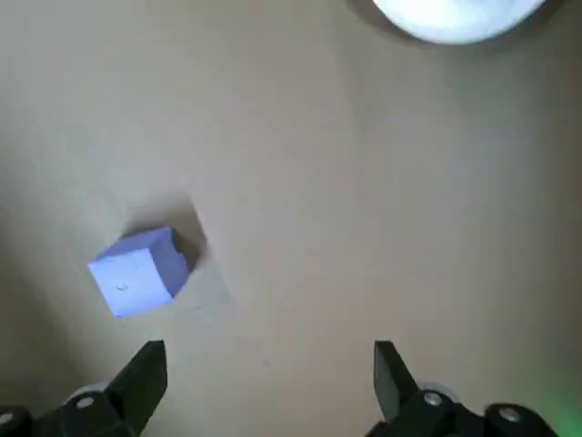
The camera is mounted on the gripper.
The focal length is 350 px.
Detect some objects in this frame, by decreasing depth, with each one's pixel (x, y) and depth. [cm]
purple cube: [139, 273]; 30.6 cm
white bowl: [451, 22]; 29.5 cm

